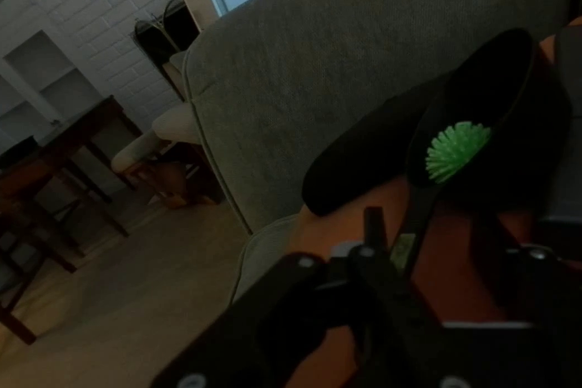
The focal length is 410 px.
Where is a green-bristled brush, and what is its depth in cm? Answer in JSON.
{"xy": [458, 150], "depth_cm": 19.9}
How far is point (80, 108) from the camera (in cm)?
258.4
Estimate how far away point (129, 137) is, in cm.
251.8
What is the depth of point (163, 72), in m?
2.206
